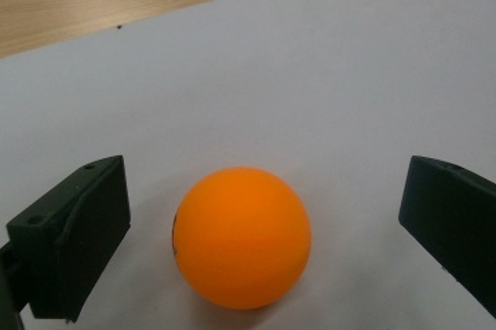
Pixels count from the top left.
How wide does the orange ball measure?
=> It's about 1.5 in across.
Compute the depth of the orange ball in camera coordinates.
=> Close to 3.0 in.
